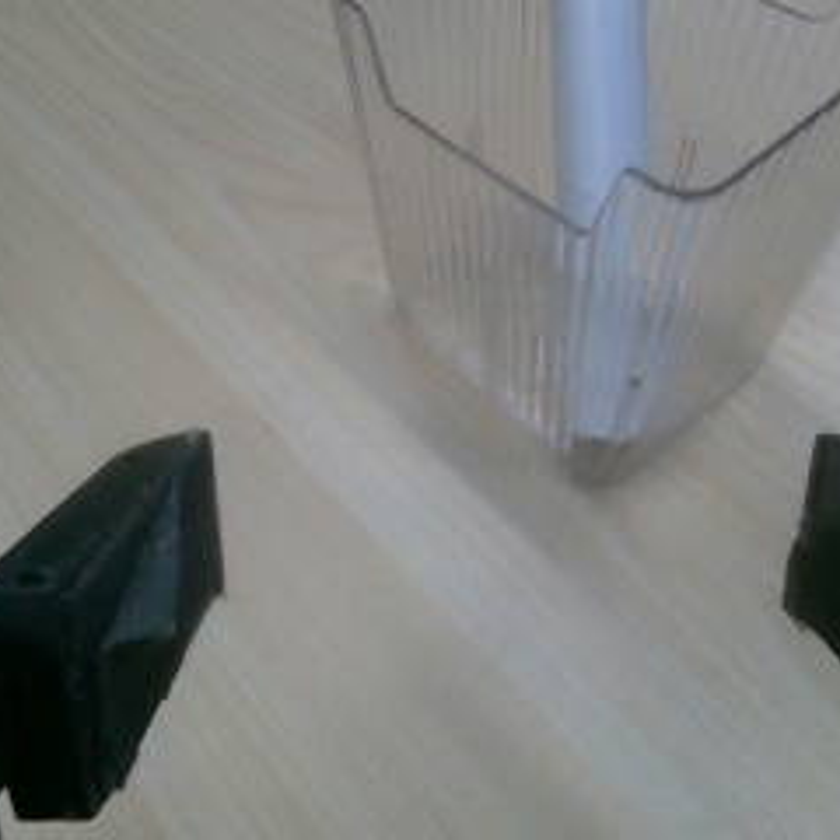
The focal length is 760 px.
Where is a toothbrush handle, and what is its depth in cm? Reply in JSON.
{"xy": [603, 106], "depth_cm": 18.6}
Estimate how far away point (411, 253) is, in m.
0.219
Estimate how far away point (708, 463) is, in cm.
21.9
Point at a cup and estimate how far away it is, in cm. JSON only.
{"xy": [677, 229], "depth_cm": 13.0}
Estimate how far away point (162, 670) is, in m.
0.081
